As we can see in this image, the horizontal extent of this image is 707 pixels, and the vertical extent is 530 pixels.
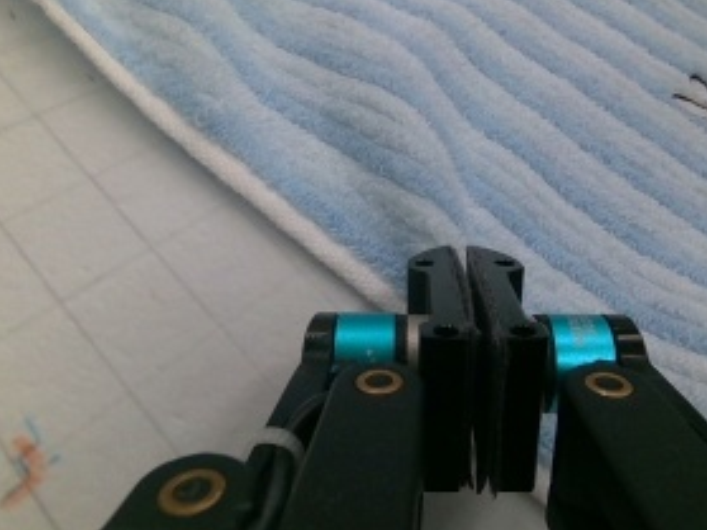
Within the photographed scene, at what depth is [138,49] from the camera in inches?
5.92

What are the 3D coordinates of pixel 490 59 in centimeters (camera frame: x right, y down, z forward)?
(4.2, -6.3, 16.5)

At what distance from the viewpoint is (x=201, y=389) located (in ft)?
0.344

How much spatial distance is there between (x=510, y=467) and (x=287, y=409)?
33 millimetres

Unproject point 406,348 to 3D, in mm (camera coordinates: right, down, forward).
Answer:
(8, 12, 81)

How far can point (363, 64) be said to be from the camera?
0.158m

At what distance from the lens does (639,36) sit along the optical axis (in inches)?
7.14

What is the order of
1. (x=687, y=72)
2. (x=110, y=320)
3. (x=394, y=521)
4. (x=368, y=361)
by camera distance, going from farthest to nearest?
(x=687, y=72)
(x=110, y=320)
(x=368, y=361)
(x=394, y=521)

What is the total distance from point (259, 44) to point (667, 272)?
0.409 feet

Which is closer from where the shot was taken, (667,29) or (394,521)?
(394,521)

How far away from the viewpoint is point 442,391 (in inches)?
2.99

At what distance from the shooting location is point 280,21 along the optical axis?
163 mm

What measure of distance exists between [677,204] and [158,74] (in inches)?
5.57

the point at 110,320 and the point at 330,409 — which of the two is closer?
the point at 330,409

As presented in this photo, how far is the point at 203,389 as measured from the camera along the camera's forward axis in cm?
10.5

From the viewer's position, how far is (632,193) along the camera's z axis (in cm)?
14.2

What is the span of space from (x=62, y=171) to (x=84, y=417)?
57mm

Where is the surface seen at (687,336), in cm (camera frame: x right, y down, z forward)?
(7.8, 1.6, 12.0)

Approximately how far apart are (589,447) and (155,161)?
0.111 m

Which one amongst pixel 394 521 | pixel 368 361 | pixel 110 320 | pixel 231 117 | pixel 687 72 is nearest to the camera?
pixel 394 521

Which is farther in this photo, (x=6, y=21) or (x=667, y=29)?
(x=667, y=29)

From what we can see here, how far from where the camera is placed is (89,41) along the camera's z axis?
5.89 inches
